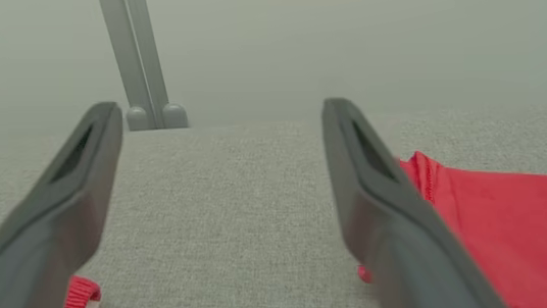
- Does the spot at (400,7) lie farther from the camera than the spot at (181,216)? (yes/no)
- Yes
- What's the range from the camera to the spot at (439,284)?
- 75 mm from the camera.
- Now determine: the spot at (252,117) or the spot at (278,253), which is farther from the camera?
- It's the spot at (252,117).
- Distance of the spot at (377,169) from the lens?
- Depth: 97 mm.
